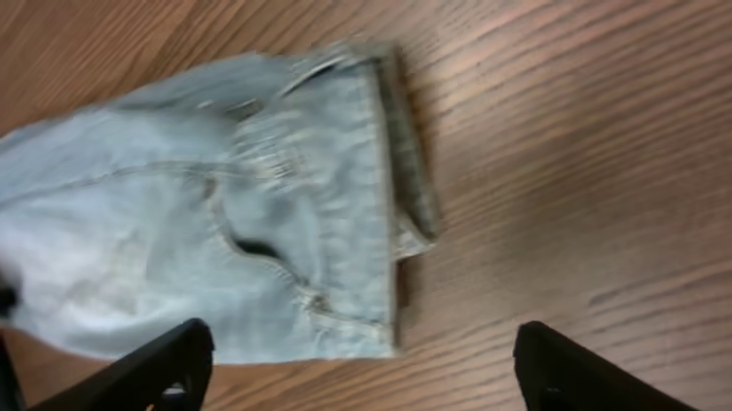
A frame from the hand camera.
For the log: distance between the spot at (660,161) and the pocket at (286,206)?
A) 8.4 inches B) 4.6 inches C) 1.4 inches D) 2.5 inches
A)
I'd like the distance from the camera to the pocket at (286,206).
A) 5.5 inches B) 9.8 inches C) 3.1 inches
B)
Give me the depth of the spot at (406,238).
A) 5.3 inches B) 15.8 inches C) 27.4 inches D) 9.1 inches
D)
